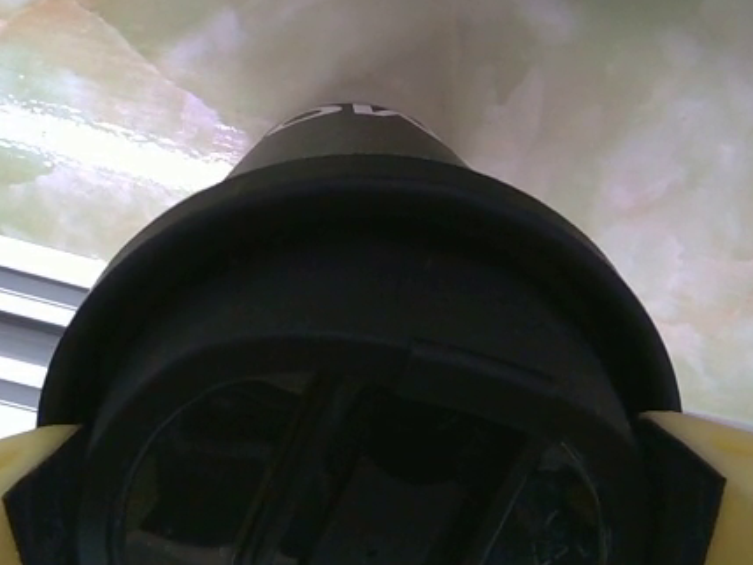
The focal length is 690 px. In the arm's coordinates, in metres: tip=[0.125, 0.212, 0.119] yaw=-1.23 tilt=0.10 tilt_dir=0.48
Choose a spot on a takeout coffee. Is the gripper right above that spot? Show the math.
Takeout coffee: at (362, 343)
Going straight down, the gripper lands at: (361, 451)
Gap right in the image: about 0.000 m
Gap up in the image: about 0.028 m
Image right, in the arm's axes = (cos(yaw), sin(yaw)) = (cos(-1.23), sin(-1.23)) = (0.334, -0.942)
Image up, in the arm's axes = (-sin(yaw), cos(yaw)) = (0.942, 0.334)
Move = gap right * image right + gap up * image up = 0.000 * (0.334, -0.942) + 0.028 * (0.942, 0.334) = (0.026, 0.009) m
New position = tip + move = (0.125, 0.212) + (0.026, 0.009) = (0.151, 0.221) m
Distance to move = sqrt(0.026^2 + 0.009^2) = 0.028 m
Lined up (within 0.02 m)? 0.028 >= 0.02, so no
